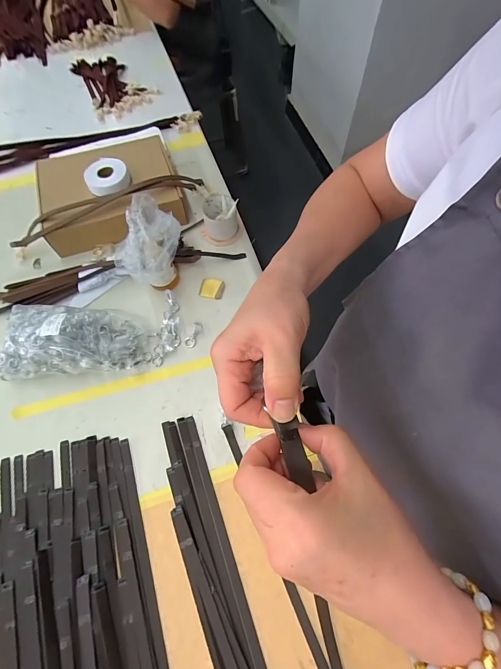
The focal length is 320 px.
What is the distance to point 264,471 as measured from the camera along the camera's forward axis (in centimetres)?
18.4

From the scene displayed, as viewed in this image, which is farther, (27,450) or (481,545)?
(27,450)

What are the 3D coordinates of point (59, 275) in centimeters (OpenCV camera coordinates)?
(-43.3, -13.0, 71.8)

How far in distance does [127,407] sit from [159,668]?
397mm

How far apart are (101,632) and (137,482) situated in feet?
0.660

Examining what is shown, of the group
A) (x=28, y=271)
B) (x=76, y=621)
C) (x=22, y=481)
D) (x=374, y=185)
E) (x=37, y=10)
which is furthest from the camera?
(x=37, y=10)

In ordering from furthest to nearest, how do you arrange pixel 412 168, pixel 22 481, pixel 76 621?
pixel 22 481
pixel 76 621
pixel 412 168

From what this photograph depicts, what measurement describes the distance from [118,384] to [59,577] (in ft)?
1.054

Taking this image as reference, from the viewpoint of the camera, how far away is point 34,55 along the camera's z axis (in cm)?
119.6

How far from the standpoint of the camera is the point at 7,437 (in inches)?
23.47

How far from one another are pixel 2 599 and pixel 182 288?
2.038 feet

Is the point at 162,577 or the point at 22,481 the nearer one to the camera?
the point at 162,577

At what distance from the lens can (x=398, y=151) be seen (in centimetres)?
29.1

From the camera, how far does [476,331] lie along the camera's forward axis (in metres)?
0.197

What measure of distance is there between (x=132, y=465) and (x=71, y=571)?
17.2cm

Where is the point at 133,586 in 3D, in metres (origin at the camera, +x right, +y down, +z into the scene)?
(-0.184, 0.396, 0.485)

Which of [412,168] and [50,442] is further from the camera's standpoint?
[50,442]

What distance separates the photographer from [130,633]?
0.455 metres

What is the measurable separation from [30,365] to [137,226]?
33.0 cm

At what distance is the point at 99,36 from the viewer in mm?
1238

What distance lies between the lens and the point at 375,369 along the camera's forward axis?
257 millimetres

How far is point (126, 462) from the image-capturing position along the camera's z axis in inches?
22.51

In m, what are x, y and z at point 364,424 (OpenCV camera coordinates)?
(0.094, 0.075, 0.264)
